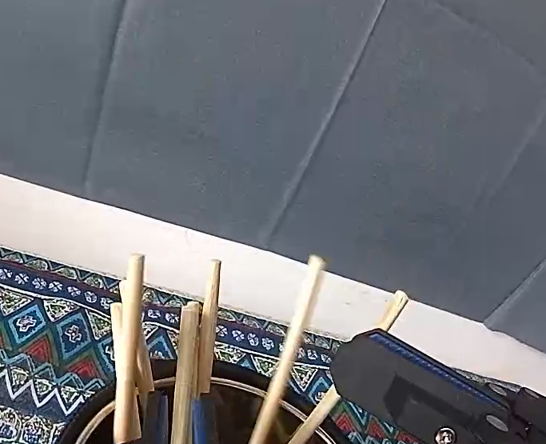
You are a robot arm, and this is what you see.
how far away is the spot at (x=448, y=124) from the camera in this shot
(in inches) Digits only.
18
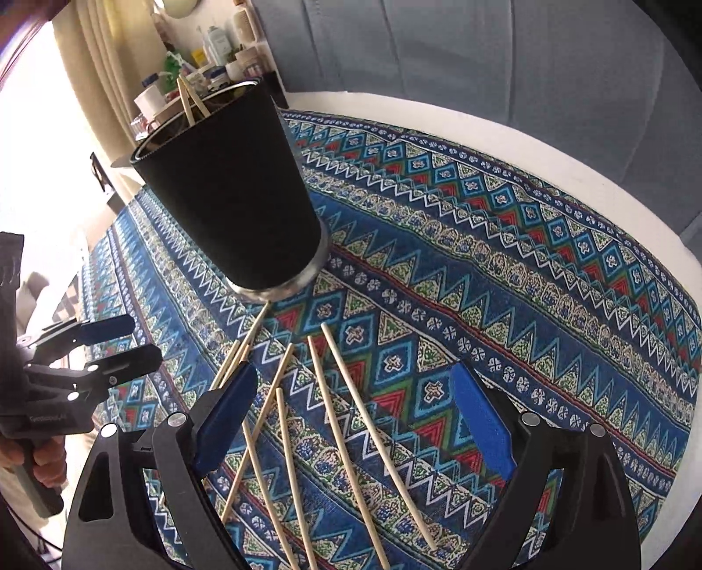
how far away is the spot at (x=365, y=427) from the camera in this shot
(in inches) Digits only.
7
